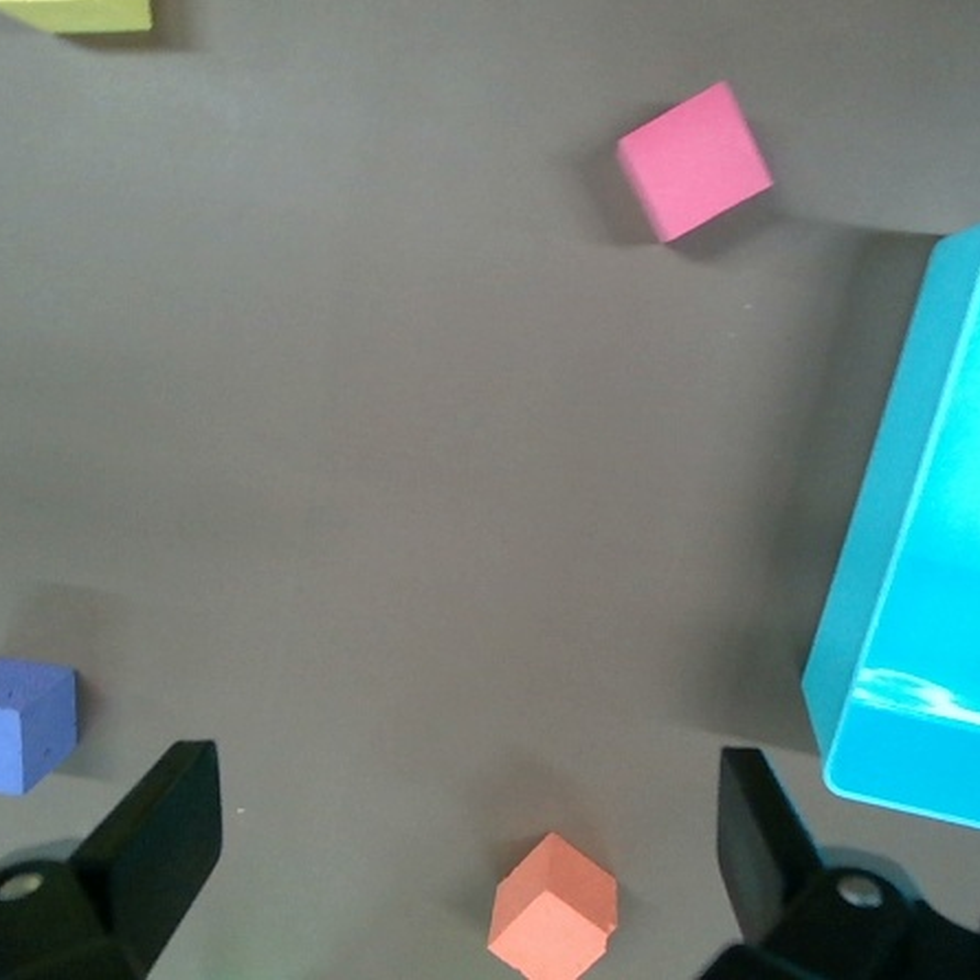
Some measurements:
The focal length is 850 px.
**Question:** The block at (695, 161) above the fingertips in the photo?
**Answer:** yes

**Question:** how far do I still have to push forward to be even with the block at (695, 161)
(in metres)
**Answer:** 0.293 m

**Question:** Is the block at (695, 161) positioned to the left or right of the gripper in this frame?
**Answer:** right

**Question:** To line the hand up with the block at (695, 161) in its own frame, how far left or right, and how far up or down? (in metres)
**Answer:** right 0.097 m, up 0.178 m

